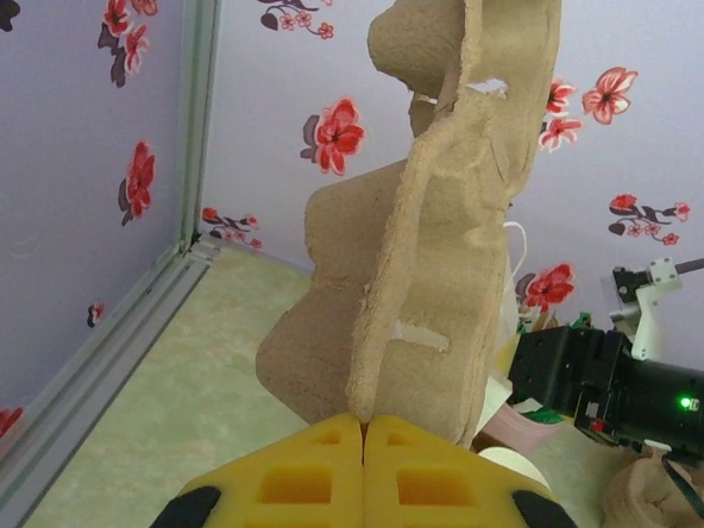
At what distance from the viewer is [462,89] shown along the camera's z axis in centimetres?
11.9

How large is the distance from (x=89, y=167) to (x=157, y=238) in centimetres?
24.4

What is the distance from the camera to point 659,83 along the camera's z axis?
56.3 centimetres

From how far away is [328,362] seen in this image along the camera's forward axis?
4.57 inches

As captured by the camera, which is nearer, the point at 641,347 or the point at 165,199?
the point at 641,347

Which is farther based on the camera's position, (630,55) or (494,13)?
(630,55)

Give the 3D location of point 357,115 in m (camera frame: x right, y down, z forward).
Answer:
(0.008, -0.209, 0.659)

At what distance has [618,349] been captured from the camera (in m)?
0.323

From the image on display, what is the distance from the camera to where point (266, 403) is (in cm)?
59.7

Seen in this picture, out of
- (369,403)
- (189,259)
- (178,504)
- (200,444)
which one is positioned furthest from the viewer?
(189,259)

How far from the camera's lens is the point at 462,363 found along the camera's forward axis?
4.86 inches

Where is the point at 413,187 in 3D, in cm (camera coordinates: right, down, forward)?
(1.3, -1.6, 9.7)

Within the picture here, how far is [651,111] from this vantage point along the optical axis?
582mm

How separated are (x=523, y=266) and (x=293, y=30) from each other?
49.1 cm

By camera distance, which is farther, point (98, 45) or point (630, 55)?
point (630, 55)

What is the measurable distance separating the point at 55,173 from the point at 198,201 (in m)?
0.329

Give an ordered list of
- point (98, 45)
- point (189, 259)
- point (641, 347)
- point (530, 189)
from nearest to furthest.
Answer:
point (641, 347), point (98, 45), point (530, 189), point (189, 259)

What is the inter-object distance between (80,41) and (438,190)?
45.0cm

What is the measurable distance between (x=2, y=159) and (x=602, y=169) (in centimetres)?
68.4

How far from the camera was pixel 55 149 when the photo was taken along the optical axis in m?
0.448

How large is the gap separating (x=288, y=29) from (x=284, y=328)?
57.9cm

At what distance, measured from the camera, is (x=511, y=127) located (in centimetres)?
13.4

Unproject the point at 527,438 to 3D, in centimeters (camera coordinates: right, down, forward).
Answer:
(19.3, 19.2, 50.8)
